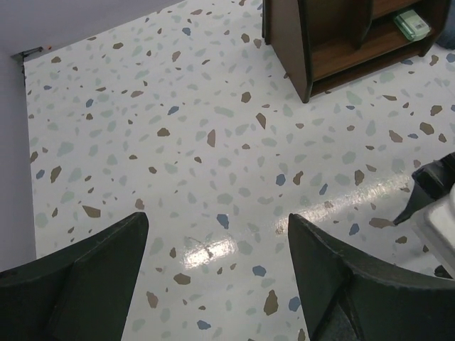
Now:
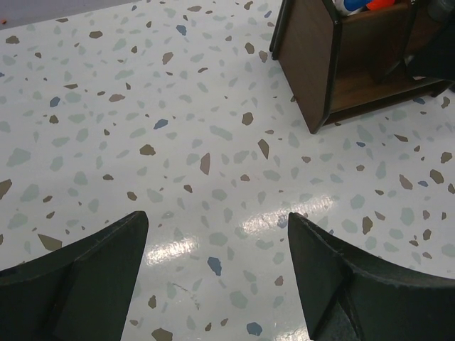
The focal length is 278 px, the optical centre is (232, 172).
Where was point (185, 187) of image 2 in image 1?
[195, 159]
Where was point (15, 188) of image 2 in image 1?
[64, 172]
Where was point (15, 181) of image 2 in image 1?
[64, 167]
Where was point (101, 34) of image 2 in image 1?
[122, 45]
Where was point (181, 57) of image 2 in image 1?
[187, 54]
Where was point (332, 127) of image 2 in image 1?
[322, 95]
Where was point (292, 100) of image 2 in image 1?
[285, 77]
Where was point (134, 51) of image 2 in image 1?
[149, 54]
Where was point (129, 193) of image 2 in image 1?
[150, 168]
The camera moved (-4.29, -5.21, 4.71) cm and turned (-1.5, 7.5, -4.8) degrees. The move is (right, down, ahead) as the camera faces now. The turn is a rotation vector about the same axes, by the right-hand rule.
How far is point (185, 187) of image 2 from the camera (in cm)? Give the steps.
Match in image 1: (195, 159)
Lens distortion: small
Without the rotation = (195, 159) rotated by (1.5, -7.5, 4.8) degrees = (159, 147)
Shift in y = 147 - 187 = -40 px
Pixels from centre = 147 - 172 = -25 px
Depth = (focal length * move down - pixels from centre * move ahead) / shift = (278 * (-5.21) - (-25) * 4.71) / (-40) = (-1448.38 - (-117.75)) / (-40) = -1330.63 / (-40) = 33.3 cm
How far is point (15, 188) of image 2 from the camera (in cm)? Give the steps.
Match in image 1: (64, 172)
Lens distortion: small
Without the rotation = (64, 172) rotated by (1.5, -7.5, 4.8) degrees = (11, 147)
Shift in y = 147 - 188 = -41 px
Pixels from centre = 147 - 172 = -25 px
Depth = (focal length * move down - pixels from centre * move ahead) / shift = (278 * (-5.21) - (-25) * 4.71) / (-41) = (-1448.38 - (-117.75)) / (-41) = -1330.63 / (-41) = 32.5 cm
